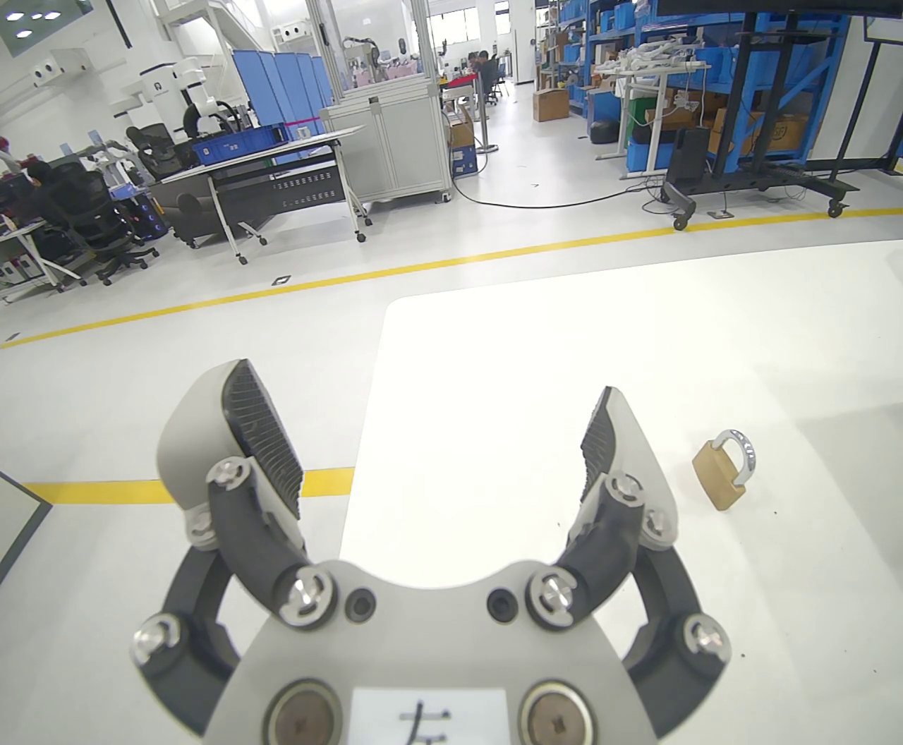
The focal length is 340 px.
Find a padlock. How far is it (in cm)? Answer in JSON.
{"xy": [722, 470], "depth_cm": 24.4}
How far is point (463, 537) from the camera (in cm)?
27.4
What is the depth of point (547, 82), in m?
6.575
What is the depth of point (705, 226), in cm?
197.6
